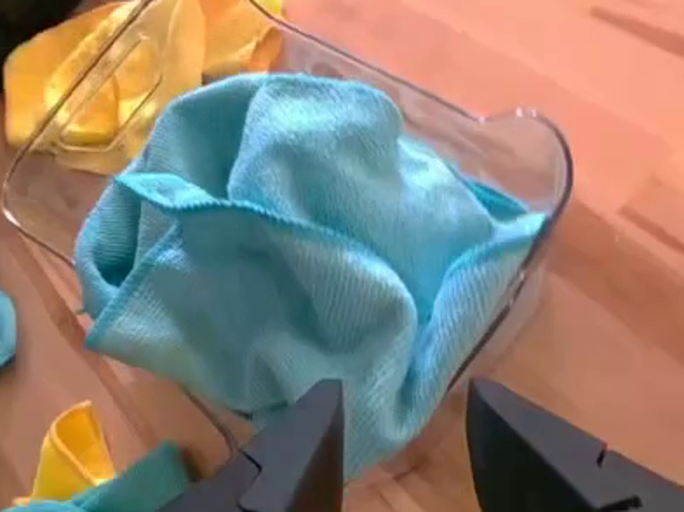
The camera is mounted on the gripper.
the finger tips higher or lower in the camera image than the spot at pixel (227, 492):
higher
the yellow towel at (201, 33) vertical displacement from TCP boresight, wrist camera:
up by 0.10 metres
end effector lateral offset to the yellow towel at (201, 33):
left by 0.12 metres
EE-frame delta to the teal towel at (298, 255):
left by 0.03 metres, then up by 0.01 metres, then forward by 0.08 metres
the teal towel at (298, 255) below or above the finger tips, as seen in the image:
above
